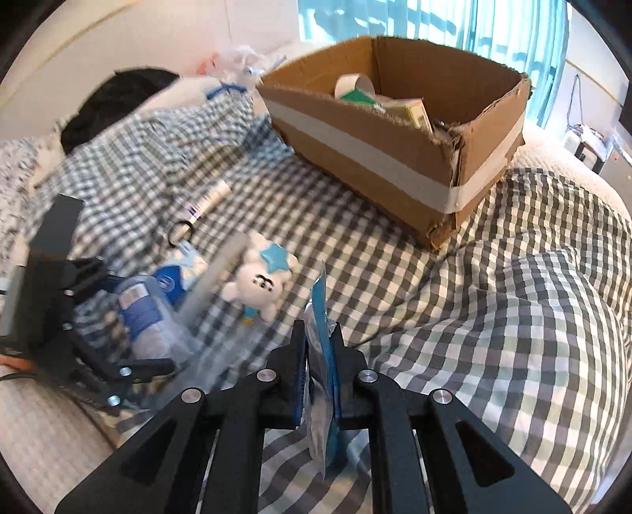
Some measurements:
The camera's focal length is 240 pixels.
What depth does the camera see point column 473, row 232 at? [m] Reply in plain English.
Relative to the camera, point column 473, row 232 sits at a depth of 0.242 m.
Estimate how far point column 332, row 82 lies from point column 309, row 276 in the physical scene. [m] Reply in plain English.
The real-world distance between point column 309, row 276 and point column 332, row 82 is approximately 0.330 m.
If I drew a straight line from point column 341, row 297 to point column 356, row 96, how long would it be? [m] Reply in plain English.
The segment joining point column 341, row 297 and point column 356, row 96 has a length of 0.259 m.
What's the distance to point column 332, row 82 from the camera position? [m] Reply in plain English.
The distance from the camera to point column 332, row 82 is 0.321 m.
In this picture, how far from the camera is point column 414, row 278? [m] Reply in plain English.
From the viewpoint of this photo, point column 414, row 278 is 0.222 m away.
Tell me the distance between point column 414, row 278 and point column 304, row 289. [m] Reply in plain English.
From point column 414, row 278 to point column 304, row 289 it is 0.107 m.
